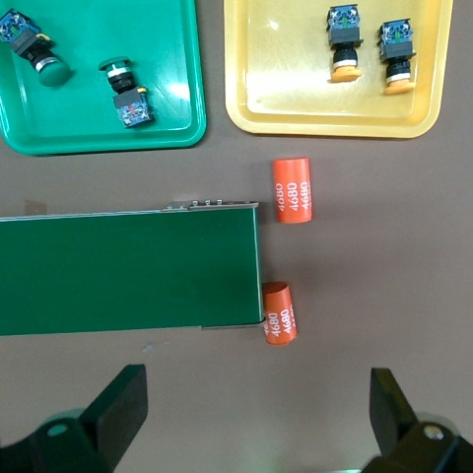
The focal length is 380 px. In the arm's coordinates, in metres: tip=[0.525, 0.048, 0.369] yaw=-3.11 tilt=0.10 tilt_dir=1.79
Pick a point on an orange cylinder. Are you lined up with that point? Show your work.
Orange cylinder: pixel (292, 177)
Spot straight below the gripper: (271, 222)
Offset right in the picture: about 0.027 m
Offset up in the picture: about 0.064 m
Picture right, in the arm's axes = (cos(yaw), sin(yaw)) = (cos(-3.11), sin(-3.11)) = (-1.000, -0.032)
Picture up, in the arm's axes = (-sin(yaw), cos(yaw)) = (0.032, -1.000)
Move = offset right * picture right + offset up * picture up = 0.027 * (-1.000, -0.032) + 0.064 * (0.032, -1.000) = (-0.025, -0.065) m
New position = tip + move = (0.525, 0.048) + (-0.025, -0.065) = (0.500, -0.017) m
Distance to move = sqrt((-0.025)^2 + (-0.065)^2) = 0.070 m
Lined up (within 0.02 m)? 0.070 >= 0.02, so no
